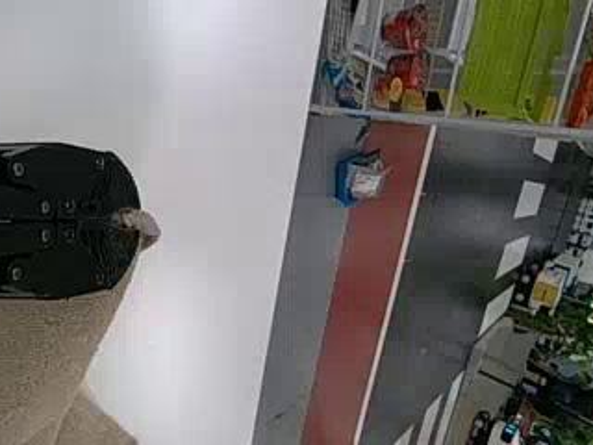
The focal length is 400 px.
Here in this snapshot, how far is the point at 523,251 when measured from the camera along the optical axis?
23.599 ft

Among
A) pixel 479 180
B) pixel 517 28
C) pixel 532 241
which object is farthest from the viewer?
pixel 532 241

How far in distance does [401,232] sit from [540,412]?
9.634m

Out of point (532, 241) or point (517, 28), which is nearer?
point (517, 28)

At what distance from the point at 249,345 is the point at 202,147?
25.4 centimetres

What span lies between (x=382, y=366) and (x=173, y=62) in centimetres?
333.5

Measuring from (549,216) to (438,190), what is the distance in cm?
662.7

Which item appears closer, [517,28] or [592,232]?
[517,28]

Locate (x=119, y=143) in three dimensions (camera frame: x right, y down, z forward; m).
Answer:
(-0.135, -0.060, 0.299)

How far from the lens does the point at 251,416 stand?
528 millimetres

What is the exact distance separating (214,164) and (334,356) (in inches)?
93.33

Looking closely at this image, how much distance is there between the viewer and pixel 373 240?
2.533 m

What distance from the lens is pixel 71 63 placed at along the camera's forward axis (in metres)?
0.260

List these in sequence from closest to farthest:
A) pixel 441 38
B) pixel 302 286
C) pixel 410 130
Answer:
pixel 441 38
pixel 302 286
pixel 410 130

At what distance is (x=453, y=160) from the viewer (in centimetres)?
333.4

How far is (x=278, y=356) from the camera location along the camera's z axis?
2.051m

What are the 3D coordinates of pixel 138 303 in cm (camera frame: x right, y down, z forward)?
(-14.1, 7.2, 35.0)

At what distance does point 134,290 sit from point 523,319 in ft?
28.349

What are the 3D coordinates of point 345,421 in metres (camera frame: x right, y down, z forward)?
(0.359, 1.467, 2.969)

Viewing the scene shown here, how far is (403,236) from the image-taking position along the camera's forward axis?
288.1 cm

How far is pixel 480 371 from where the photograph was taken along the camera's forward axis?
6649 mm

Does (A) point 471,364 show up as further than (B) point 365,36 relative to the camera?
Yes

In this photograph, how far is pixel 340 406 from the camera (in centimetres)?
281.7
